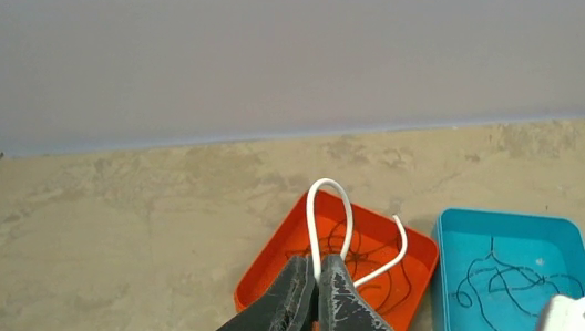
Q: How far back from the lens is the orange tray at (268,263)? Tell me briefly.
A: Looks like 22.9 in.
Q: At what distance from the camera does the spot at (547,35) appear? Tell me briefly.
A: Depth: 26.0 in.
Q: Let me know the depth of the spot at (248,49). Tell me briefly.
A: Maybe 24.9 in.
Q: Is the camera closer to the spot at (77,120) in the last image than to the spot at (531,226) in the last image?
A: No.
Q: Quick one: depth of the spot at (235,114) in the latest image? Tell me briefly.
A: 28.2 in, roughly.
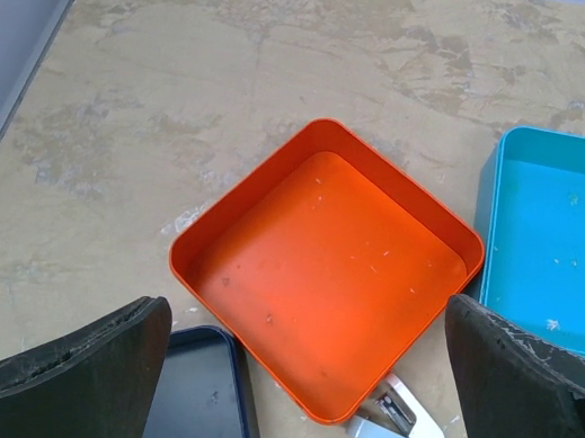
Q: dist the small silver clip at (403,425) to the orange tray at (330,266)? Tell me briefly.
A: That's roughly 5.5 in.
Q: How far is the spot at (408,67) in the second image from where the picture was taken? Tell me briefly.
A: I'd estimate 19.6 in.
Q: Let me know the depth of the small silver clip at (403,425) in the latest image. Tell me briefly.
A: Somewhere near 13.7 in.
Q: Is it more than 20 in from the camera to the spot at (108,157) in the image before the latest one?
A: Yes.
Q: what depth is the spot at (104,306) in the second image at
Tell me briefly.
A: About 16.6 in from the camera.
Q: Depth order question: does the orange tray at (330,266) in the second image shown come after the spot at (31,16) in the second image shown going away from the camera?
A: No.
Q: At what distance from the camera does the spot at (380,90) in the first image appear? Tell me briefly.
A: Approximately 27.8 in.
